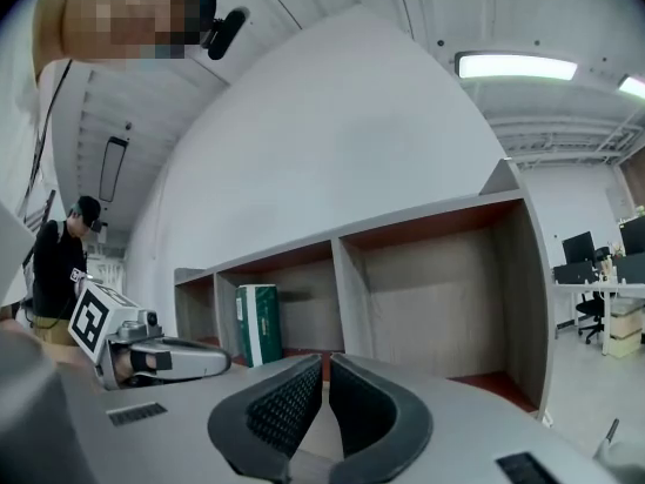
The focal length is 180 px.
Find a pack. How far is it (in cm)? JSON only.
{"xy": [260, 323], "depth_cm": 32.4}
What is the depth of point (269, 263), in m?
0.361
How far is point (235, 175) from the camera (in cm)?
60.6
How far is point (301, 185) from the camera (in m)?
0.453
